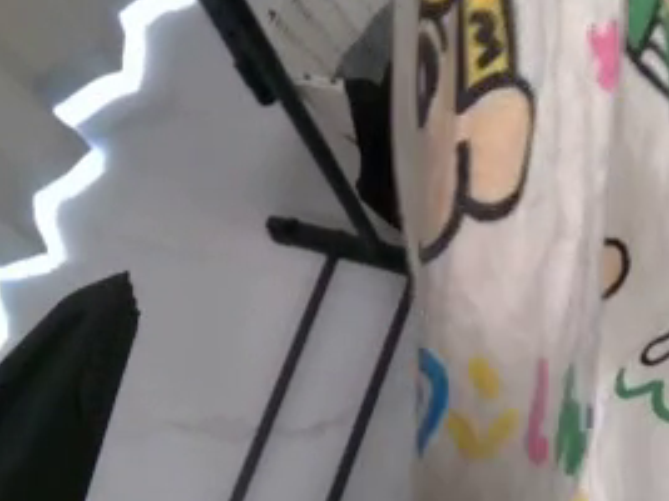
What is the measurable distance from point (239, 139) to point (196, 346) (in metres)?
0.38

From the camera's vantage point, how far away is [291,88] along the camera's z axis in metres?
0.92

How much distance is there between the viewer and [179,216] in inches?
55.61

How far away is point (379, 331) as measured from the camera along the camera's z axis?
49.79 inches

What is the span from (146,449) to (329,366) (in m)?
0.31

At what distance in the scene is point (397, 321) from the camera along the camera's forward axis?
4.156 ft

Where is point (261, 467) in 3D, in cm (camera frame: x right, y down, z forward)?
(-10.8, 32.4, 121.5)

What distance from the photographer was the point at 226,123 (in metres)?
1.48

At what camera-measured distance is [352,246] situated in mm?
1313

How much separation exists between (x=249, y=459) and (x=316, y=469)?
0.10 m

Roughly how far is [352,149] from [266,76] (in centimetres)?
16.0

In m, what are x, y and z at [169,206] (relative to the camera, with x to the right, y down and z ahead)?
(-0.278, -0.073, 1.424)

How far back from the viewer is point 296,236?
53.06 inches

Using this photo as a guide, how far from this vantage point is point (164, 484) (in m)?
1.23

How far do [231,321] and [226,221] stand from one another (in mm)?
181

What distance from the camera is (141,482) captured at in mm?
1232

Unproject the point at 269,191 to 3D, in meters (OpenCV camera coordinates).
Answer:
(-0.107, -0.097, 1.407)

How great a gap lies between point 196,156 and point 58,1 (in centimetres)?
32.0
